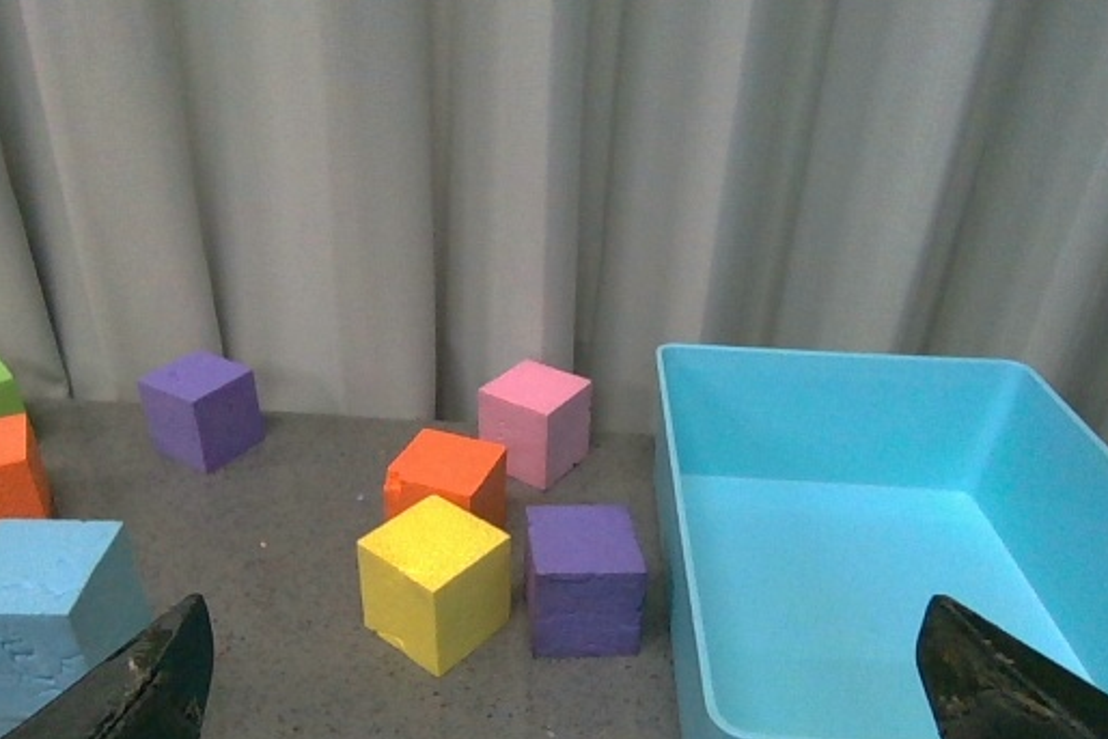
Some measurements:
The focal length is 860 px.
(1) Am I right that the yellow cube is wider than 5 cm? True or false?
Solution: True
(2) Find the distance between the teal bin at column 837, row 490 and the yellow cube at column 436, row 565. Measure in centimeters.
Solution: 32.3 cm
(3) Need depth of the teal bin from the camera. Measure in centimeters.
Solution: 60.7 cm
